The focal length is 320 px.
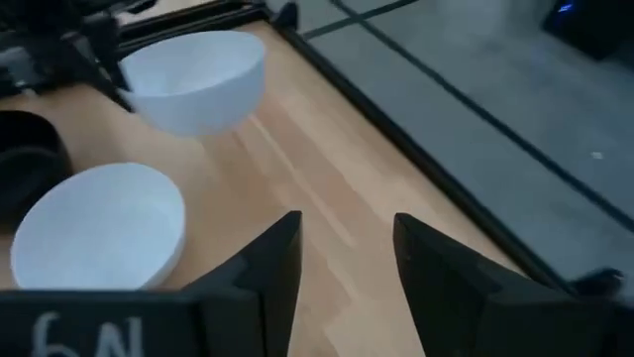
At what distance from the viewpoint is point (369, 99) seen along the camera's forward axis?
20.29 inches

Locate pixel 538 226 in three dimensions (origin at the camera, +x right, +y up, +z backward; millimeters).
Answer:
(990, -215, -1463)

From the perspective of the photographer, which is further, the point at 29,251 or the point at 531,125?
the point at 531,125

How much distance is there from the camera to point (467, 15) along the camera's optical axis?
2.379m

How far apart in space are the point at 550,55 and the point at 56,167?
2793 mm

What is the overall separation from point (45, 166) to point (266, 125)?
0.957ft

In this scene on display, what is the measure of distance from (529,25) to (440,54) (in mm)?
914

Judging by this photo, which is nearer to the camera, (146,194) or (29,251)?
(29,251)

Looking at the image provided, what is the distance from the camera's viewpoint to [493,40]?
224.2cm

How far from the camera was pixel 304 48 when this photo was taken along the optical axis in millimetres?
583

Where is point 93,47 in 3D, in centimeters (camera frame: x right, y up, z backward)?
(-20.6, 11.9, -28.5)

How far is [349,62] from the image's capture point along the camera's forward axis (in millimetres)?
1931

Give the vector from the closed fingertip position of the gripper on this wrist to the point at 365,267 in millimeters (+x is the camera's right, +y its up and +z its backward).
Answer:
(40, -86, -273)

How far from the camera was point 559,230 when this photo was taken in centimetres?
146.6

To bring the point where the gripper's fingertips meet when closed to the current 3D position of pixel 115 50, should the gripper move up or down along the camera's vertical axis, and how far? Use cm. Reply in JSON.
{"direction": "up", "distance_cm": 13.9}

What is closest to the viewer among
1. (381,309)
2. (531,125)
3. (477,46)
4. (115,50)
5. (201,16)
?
(115,50)

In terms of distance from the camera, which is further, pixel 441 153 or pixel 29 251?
pixel 441 153

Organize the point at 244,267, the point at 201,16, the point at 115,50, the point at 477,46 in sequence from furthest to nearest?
the point at 477,46 → the point at 201,16 → the point at 115,50 → the point at 244,267

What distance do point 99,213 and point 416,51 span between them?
210.7 centimetres

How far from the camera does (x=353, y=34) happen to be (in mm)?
2095

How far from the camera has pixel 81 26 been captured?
276 millimetres

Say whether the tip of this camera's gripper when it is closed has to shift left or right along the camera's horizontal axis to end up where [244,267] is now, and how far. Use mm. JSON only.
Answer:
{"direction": "left", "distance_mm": 27}

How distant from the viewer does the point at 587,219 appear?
151.5 cm

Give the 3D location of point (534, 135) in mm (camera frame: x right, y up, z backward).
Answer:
(1186, 248, -1787)

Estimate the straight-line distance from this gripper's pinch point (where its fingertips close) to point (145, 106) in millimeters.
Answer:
271

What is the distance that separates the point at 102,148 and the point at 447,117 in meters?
1.696

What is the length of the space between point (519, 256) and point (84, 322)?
0.461 m
